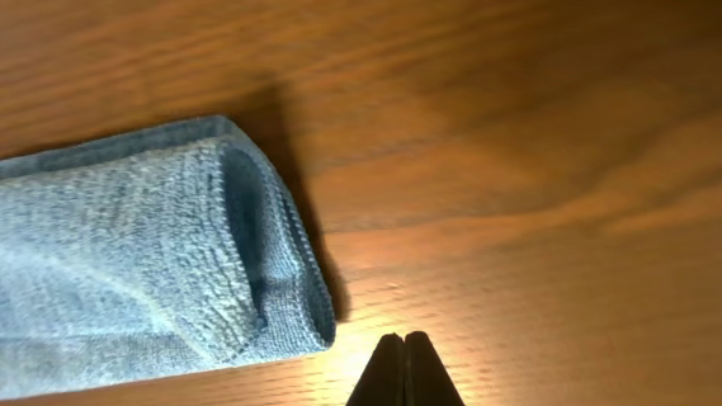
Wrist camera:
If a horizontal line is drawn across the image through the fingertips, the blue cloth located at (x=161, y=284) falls above it.
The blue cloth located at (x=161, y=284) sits 15 centimetres from the camera.
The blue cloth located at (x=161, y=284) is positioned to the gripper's left.
